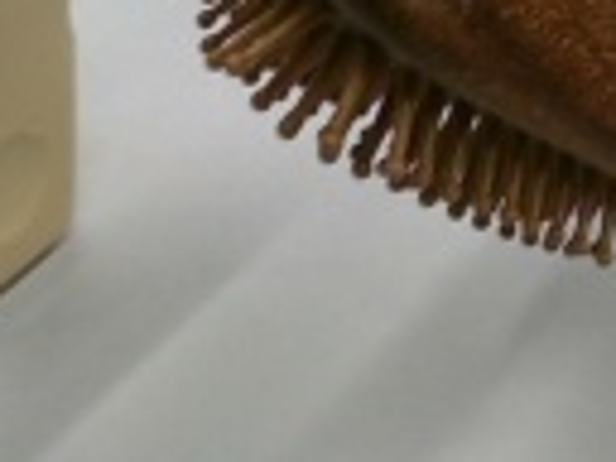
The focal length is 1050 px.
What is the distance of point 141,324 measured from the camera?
31.4 centimetres

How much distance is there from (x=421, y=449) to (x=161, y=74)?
20.1 cm

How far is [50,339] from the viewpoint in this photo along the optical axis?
11.99 inches

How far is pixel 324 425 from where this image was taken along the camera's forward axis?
11.53 inches

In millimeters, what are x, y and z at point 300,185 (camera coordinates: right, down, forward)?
(-3, -17, 376)

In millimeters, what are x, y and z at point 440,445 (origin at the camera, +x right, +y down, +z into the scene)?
(36, 58, 294)

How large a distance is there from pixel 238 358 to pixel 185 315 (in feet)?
0.074

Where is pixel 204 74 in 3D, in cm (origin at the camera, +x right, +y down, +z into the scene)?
(-4.3, -6.4, 42.5)

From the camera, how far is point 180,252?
340mm

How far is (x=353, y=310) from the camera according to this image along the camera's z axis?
33.0 cm

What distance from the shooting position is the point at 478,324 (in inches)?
13.07

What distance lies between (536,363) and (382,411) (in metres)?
0.053

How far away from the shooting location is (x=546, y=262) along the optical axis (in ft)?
1.176

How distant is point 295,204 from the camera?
0.367 meters

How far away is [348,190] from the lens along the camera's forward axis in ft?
1.232
